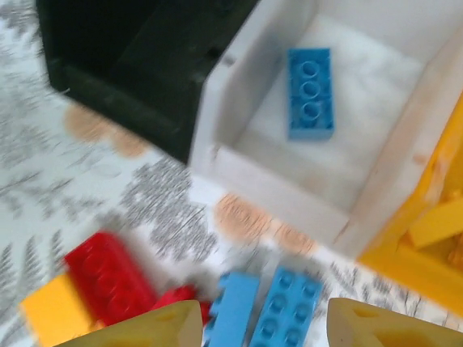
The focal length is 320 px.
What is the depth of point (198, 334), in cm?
9.0
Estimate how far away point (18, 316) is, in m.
0.223
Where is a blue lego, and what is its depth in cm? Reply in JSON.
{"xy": [312, 121], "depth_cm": 21.6}
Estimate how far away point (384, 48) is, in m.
0.251
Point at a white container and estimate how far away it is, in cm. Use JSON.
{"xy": [405, 56], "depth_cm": 24.9}
